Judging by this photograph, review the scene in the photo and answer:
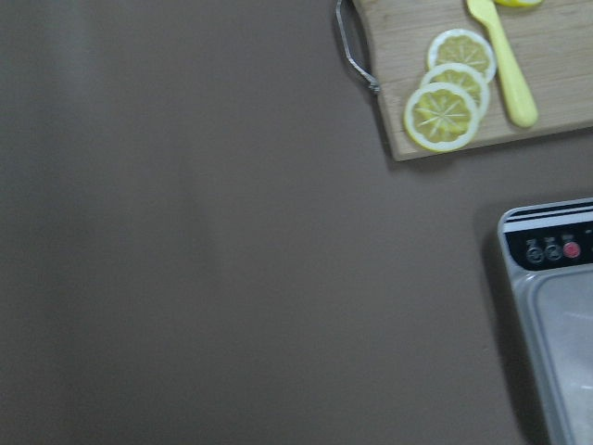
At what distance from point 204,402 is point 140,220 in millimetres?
157

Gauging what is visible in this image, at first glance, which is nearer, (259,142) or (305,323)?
(305,323)

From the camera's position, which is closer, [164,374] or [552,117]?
[164,374]

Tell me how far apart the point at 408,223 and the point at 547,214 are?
4.25 inches

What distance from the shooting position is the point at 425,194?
36.7 cm

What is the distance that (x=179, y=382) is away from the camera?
0.339 meters

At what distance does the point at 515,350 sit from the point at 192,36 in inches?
15.20

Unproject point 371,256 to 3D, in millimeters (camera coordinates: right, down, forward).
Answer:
(61, 26, 358)

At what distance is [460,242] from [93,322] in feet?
1.007

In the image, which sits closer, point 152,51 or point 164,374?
point 164,374

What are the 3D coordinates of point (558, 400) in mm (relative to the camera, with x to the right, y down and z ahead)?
(185, 125, 303)

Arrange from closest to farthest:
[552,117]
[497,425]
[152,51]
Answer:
1. [497,425]
2. [552,117]
3. [152,51]

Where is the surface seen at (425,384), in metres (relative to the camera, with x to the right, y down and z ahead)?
(0.102, 0.126, 0.340)

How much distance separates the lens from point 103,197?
36.5 centimetres

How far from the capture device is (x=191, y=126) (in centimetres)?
37.7

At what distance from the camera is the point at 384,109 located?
367 mm

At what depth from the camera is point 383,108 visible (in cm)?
36.9

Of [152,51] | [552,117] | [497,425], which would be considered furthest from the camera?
[152,51]

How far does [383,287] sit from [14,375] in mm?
303

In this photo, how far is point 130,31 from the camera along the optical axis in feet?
1.288

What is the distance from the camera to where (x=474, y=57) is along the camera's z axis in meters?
0.367

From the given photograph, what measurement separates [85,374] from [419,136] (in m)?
0.328

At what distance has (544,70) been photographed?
36.8 centimetres
